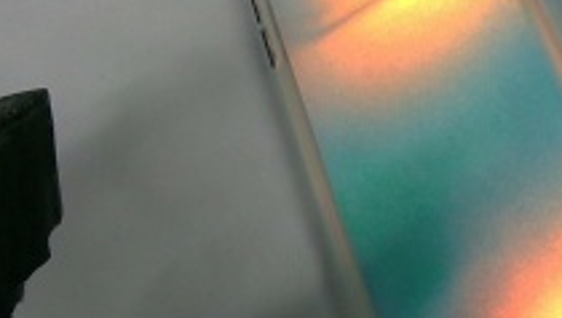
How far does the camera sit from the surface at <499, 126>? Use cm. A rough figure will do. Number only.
14
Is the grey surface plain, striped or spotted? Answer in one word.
Plain
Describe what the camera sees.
A flat, phone-like object with a pale edge lies on a plain grey surface, and its face shows blurry patches of teal and orange. A dark, jagged-edged shape, probably part of the gripper, comes in from the left side.
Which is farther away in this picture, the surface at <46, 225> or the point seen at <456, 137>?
point seen at <456, 137>
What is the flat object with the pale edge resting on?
It is resting on a plain grey surface.
